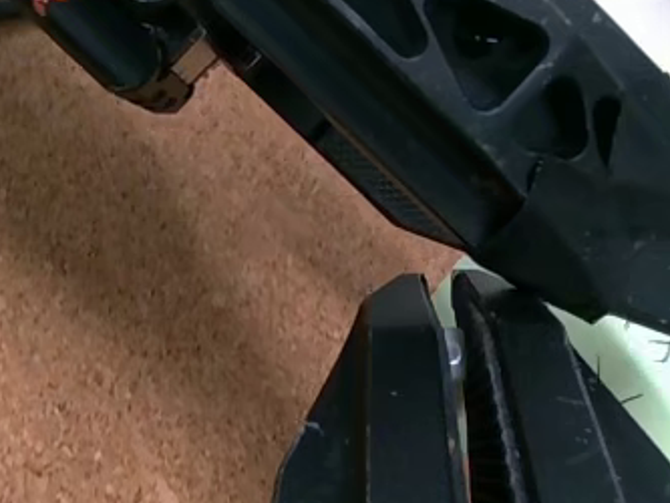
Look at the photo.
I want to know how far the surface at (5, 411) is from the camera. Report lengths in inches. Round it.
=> 5in
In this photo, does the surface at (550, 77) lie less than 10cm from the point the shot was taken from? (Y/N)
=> Y
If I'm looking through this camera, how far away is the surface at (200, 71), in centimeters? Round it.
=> 12cm
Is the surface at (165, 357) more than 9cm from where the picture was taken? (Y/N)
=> Y
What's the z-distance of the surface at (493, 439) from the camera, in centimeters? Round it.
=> 7cm
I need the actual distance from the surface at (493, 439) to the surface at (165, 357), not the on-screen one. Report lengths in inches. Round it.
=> 4in
